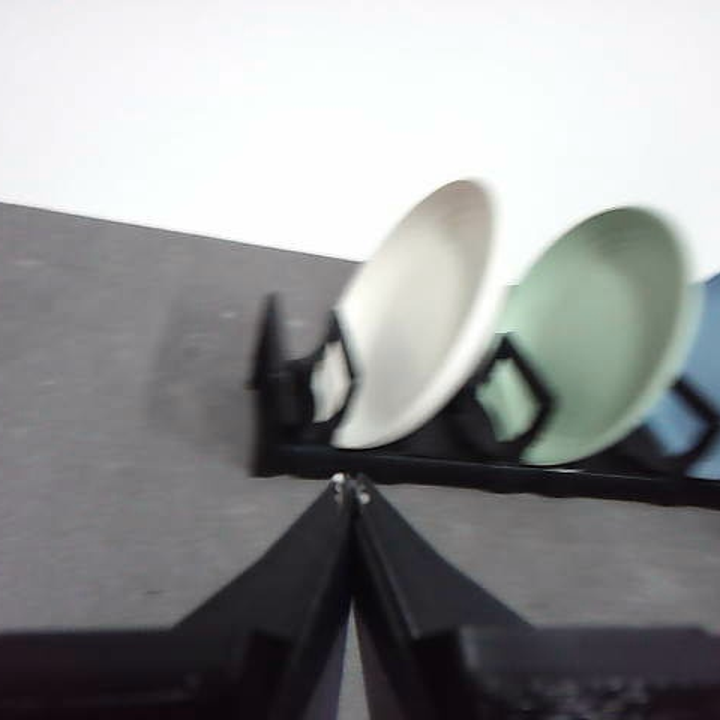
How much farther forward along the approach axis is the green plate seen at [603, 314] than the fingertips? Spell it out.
thirty-eight centimetres

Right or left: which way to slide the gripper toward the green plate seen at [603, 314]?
right

